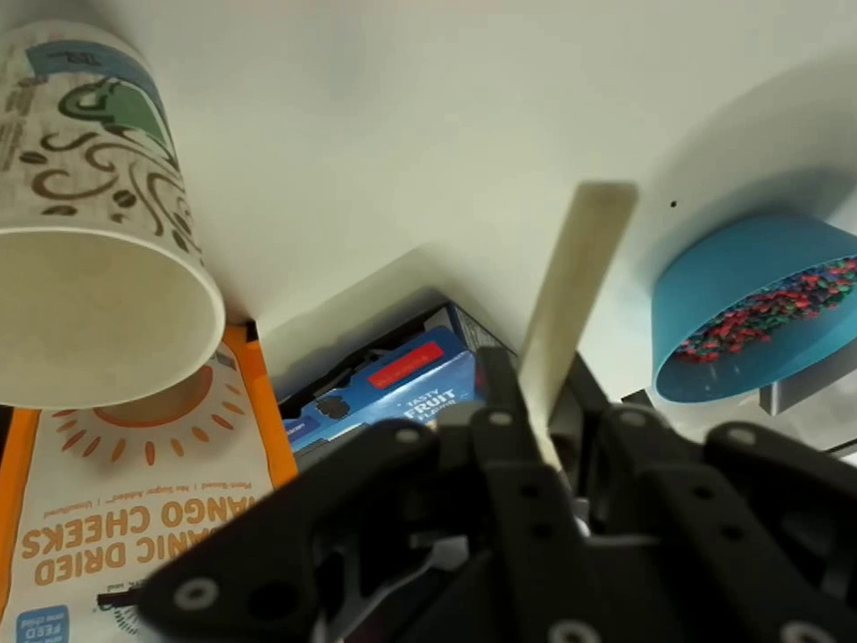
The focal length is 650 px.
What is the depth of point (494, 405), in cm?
13.3
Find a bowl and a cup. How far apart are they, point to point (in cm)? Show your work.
Bowl: pixel (777, 244), depth ≈ 40.5 cm
Cup: pixel (50, 300), depth ≈ 23.1 cm
Difference across the image ≈ 35.7 cm
Depth difference = 40.5 - 23.1 = 17.4 cm
Distance = √(difference across the image² + depth difference²) = √(35.7² + 17.4²) = 39.7 cm
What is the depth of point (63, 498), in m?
0.292
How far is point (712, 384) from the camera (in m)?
0.516
